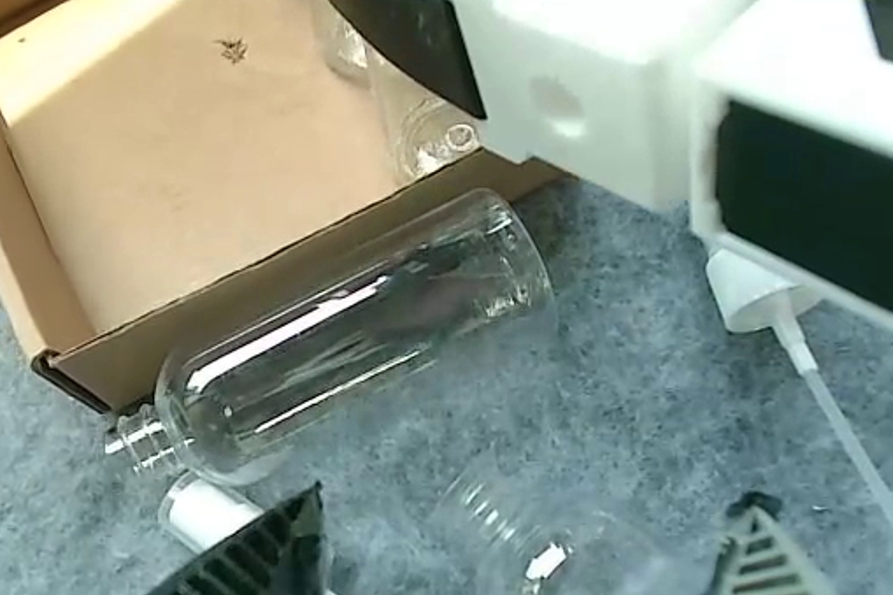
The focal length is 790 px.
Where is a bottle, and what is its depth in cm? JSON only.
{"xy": [462, 269], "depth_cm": 18.8}
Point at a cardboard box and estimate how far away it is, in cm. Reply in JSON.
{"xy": [165, 169], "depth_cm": 24.0}
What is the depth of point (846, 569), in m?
0.183
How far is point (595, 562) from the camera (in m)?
0.191
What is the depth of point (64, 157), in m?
0.246
